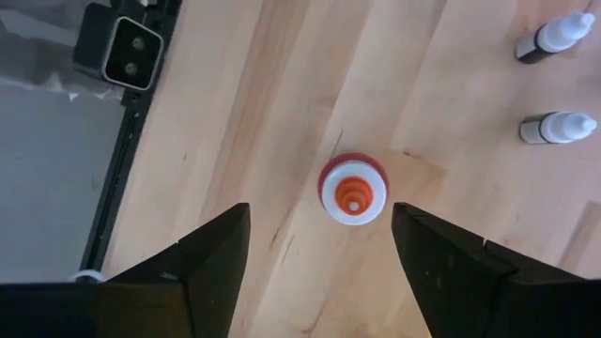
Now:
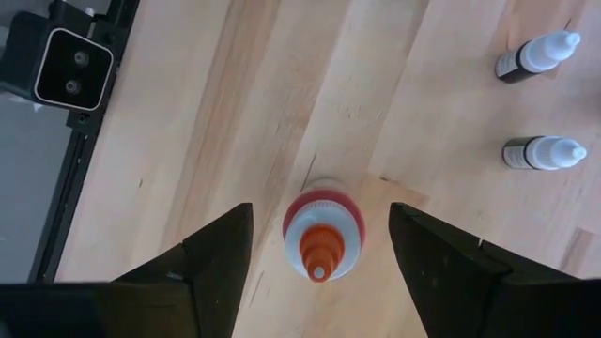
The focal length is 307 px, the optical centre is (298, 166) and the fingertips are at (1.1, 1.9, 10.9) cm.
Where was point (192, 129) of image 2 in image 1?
[231, 107]
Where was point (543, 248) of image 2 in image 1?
[556, 221]
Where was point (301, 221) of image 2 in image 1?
[334, 178]
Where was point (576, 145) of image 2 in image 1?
[585, 118]
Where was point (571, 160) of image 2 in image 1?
[582, 132]
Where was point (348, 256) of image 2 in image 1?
[377, 202]
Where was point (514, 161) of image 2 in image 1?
[529, 136]
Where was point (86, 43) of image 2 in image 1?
[143, 30]
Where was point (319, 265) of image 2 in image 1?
[354, 201]
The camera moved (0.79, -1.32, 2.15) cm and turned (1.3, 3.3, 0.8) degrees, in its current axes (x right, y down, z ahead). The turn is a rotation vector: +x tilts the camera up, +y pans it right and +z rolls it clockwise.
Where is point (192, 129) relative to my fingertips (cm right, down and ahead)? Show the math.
In image 1: (231, 107)
Lens distortion: small
Corrected for the turn = (231, 107) rotated by (-1.3, -3.3, -0.8) degrees = (212, 114)
Parallax in x = 212 - 192 = 20 px
Pixels from centre = 212 - 298 = -86 px
Depth = (focal length * move right - pixels from centre * move ahead) / parallax = (307 * 0.79 - (-86) * 2.15) / 20 = (242.53 - (-184.9)) / 20 = 427.43 / 20 = 21.4 cm
Right of the camera = (x - centre x) * depth / focal length = (192 - 298) * 21.4 / 307 = -7.4 cm
Down from the camera = (y - centre y) * depth / focal length = (129 - 166) * 21.4 / 307 = -2.6 cm
From the fingertips = (right, down, depth) - fingertips = (-7.4, -2.6, 21.4) - (1.1, 1.9, 10.9) = (-8.5, -4.5, 10.5) cm
Is that point where the fingertips would close? no
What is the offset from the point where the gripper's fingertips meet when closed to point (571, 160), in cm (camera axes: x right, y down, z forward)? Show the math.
In image 1: (582, 132)
Lens distortion: small
Corrected for the turn = (582, 132) rotated by (-1.3, -3.3, -0.8) degrees = (550, 137)
Parallax in y = 137 - 160 = -23 px
Pixels from centre = 137 - 166 = -29 px
Depth = (focal length * move down - pixels from centre * move ahead) / parallax = (307 * (-1.32) - (-29) * 2.15) / (-23) = (-405.24 - (-62.35)) / (-23) = -342.89 / (-23) = 14.9 cm
Right of the camera ≈ 13.4 cm
Down from the camera ≈ -0.3 cm
From the fingertips = (right, down, depth) - fingertips = (13.4, -0.3, 14.9) - (1.1, 1.9, 10.9) = (12.3, -2.2, 4.0) cm
Is that point where the fingertips would close? no
